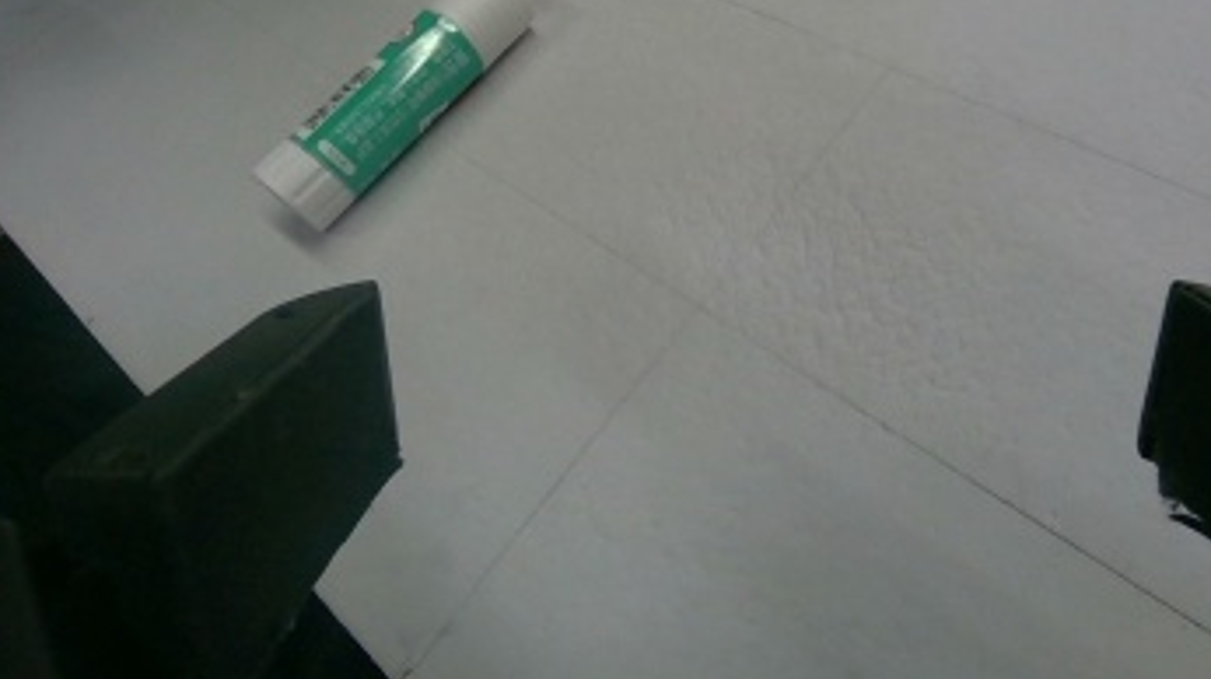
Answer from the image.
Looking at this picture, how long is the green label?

0.055 metres

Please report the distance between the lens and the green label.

0.222 metres

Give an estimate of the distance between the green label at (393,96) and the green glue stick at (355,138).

0.017 metres

